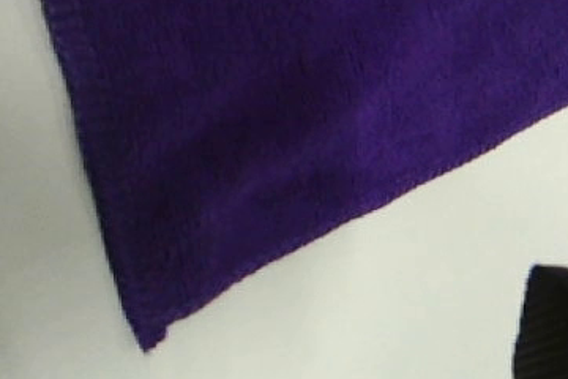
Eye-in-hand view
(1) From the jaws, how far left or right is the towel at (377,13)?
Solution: 2.8 centimetres right.
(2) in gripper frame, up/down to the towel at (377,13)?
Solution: 3.6 centimetres up.
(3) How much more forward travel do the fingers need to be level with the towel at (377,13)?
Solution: 5.7 centimetres.
